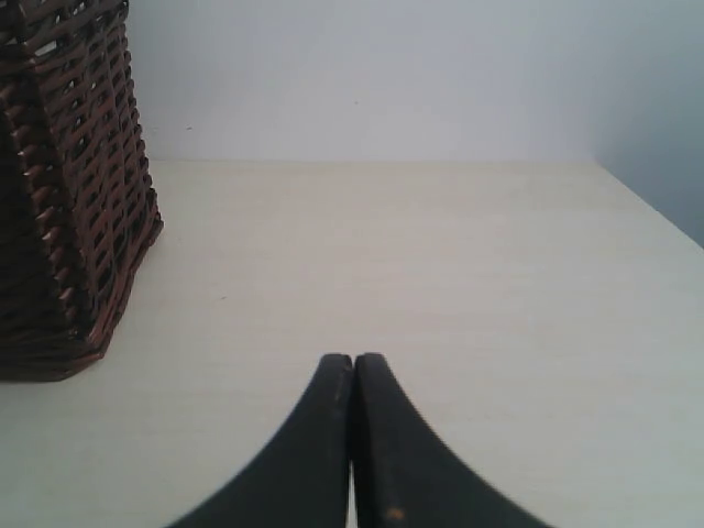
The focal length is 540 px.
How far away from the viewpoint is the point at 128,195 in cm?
45.2

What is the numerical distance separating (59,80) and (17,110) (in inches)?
1.34

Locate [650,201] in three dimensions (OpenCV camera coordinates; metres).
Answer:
(0.422, -0.059, 0.769)

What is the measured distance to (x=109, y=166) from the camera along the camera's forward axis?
1.312 feet

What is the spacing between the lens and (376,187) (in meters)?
0.642

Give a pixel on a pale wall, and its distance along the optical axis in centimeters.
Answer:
(386, 78), 66.0 centimeters

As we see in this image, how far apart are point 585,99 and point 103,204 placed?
0.575 m

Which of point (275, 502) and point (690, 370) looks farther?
point (690, 370)

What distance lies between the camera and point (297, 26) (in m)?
0.625

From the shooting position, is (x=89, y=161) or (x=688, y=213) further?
(x=688, y=213)

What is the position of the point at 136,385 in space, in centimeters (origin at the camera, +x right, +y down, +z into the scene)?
(-14.2, 9.4, 36.2)

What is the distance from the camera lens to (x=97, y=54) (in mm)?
359

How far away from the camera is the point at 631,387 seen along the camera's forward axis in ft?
1.250

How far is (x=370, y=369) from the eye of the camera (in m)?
0.107

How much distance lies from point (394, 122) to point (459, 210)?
0.532 ft

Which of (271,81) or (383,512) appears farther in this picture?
(271,81)

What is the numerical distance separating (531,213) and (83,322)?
1.490ft

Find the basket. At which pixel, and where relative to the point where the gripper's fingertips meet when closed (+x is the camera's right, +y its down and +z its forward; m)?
(67, 187), offset (-0.168, -0.065, 0.205)

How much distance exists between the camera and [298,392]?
0.363 m
